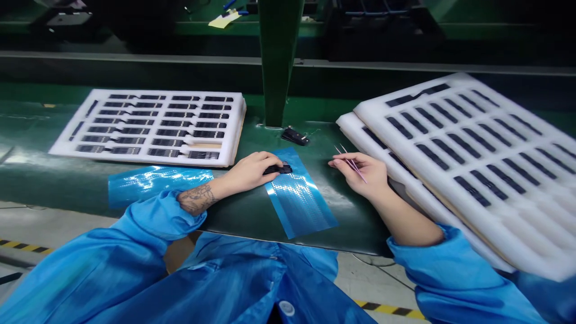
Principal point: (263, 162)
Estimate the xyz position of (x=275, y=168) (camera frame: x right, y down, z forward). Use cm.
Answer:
(2.6, 1.7, 31.8)

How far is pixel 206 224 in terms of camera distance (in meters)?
0.320

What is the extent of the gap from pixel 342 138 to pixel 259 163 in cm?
25.2

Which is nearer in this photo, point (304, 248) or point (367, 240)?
point (367, 240)

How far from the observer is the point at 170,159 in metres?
0.310

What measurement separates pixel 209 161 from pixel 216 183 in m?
0.074

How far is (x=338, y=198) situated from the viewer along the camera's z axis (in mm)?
314

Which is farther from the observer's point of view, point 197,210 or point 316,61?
point 316,61

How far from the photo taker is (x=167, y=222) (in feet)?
0.770

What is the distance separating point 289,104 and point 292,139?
0.534 feet

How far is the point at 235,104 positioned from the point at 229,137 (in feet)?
0.389

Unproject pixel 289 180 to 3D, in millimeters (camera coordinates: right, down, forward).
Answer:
(61, 55, 332)

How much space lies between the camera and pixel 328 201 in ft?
1.021

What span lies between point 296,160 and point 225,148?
0.173m

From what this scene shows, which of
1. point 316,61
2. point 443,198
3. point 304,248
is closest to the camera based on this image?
point 443,198

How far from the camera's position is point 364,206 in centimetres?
31.5

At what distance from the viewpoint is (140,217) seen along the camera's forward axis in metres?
0.238

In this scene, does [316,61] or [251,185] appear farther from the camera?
[316,61]

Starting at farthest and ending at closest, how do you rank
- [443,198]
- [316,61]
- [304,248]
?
[316,61] → [304,248] → [443,198]

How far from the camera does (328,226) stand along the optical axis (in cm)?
29.1

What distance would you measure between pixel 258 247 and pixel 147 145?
1.332 feet

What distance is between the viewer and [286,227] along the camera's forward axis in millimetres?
293

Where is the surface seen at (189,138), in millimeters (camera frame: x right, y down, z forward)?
(-171, -73, 324)
